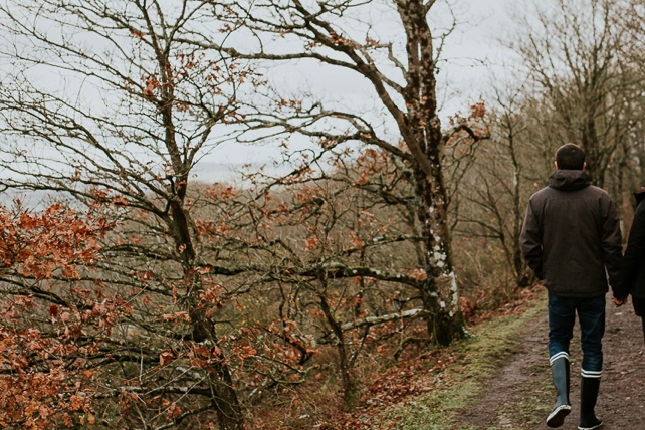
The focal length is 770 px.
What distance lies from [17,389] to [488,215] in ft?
62.3

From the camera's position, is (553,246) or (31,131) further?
(31,131)

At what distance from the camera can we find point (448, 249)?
40.7ft

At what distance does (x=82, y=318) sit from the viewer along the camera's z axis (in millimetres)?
8992

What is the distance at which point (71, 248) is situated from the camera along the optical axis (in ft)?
27.3

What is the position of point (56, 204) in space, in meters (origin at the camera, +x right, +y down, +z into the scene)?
(-2.85, -0.13, 8.83)

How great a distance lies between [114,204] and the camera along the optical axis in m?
9.54

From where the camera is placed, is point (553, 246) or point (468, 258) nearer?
point (553, 246)

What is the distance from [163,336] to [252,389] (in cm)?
204

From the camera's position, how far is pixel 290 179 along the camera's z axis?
38.4 ft

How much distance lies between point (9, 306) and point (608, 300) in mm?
11227

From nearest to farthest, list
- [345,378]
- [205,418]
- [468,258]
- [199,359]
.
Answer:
[199,359] < [345,378] < [205,418] < [468,258]

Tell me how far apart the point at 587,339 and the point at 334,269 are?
5.08m

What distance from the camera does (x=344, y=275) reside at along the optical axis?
1130 cm

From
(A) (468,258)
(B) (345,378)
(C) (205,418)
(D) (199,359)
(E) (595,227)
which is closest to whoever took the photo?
(E) (595,227)

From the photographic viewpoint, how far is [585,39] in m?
23.8

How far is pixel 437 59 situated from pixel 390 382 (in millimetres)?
5091

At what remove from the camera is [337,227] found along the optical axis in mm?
16106

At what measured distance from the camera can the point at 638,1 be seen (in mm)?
19366

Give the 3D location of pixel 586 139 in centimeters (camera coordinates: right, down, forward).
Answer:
(859, -247, 2429)

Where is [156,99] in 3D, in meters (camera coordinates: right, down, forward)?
(-1.95, -1.37, 9.45)

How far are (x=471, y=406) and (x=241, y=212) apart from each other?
4245 mm

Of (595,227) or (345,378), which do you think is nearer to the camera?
(595,227)
